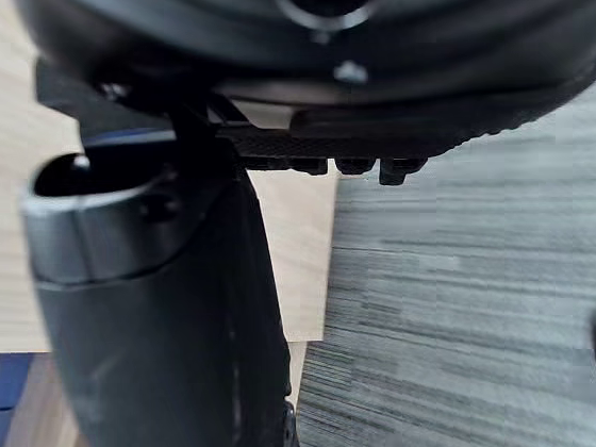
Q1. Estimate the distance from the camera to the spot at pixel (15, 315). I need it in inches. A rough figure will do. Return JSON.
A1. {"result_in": 11}

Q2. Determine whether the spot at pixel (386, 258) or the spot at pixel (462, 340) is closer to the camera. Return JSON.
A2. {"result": "spot at pixel (462, 340)"}

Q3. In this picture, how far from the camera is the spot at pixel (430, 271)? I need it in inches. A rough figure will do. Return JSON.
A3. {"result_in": 25}

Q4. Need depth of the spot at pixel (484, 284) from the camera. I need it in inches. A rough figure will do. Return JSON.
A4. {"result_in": 23}

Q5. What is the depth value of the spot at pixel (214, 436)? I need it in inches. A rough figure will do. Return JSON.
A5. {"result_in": 2}

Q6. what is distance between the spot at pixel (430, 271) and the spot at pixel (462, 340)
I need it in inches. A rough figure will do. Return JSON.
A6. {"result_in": 5}

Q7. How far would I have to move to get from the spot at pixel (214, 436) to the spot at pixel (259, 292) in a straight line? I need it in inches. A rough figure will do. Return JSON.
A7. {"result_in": 1}

